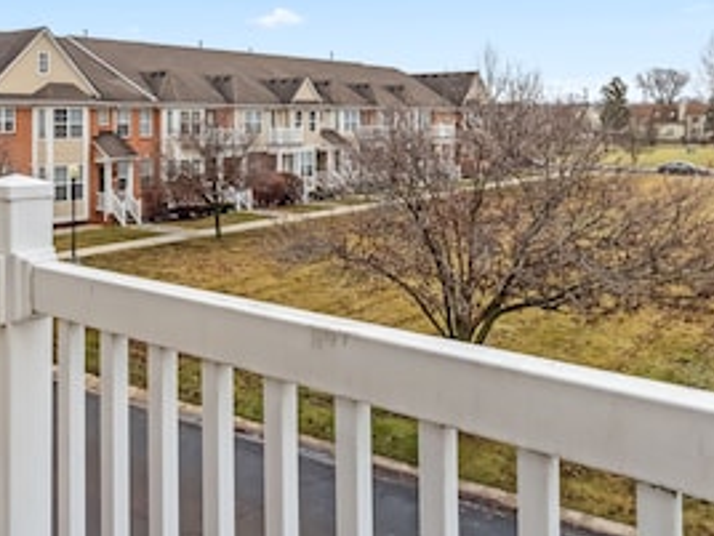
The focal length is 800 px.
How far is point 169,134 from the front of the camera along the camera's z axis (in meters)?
24.2

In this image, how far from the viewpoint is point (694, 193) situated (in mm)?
10957

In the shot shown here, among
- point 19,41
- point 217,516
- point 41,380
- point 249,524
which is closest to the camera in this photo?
point 217,516

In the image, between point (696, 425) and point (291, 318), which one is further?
point (291, 318)

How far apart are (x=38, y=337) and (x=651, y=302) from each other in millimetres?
8622

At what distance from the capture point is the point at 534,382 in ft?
3.58

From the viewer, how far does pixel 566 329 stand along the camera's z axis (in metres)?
12.5

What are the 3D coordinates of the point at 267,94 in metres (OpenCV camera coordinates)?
(-3.31, -6.33, 28.50)

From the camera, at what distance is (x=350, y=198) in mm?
13503

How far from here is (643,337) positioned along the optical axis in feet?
39.1

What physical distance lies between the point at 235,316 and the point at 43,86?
71.6ft

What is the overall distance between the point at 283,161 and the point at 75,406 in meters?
26.6

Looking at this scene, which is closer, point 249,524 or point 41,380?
point 41,380

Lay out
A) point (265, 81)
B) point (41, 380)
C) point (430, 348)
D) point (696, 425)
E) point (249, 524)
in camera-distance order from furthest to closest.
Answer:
point (265, 81) → point (249, 524) → point (41, 380) → point (430, 348) → point (696, 425)

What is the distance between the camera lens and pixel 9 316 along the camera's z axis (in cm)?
170

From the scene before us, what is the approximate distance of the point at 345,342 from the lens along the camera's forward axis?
1.25 metres

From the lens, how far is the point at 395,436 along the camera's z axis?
7.32 metres

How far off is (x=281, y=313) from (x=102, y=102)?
22.4 m

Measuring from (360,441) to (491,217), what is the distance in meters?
7.97

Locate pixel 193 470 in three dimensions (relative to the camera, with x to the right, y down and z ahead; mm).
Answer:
(-1503, 1786, 7349)

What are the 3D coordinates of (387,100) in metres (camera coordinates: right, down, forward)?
(1.15, -6.98, 32.88)

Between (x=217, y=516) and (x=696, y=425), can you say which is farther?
(x=217, y=516)

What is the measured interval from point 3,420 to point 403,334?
1.01m
